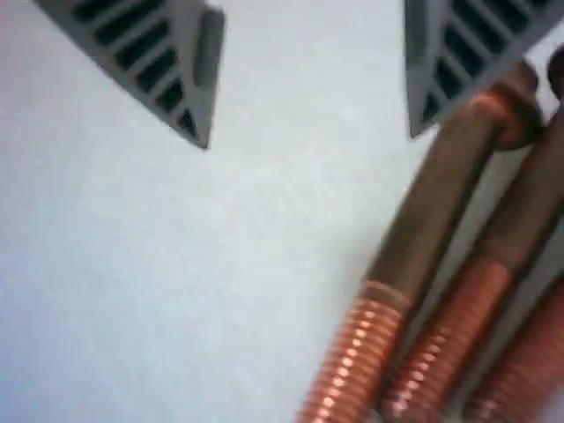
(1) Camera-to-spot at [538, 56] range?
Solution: About 13.1cm.
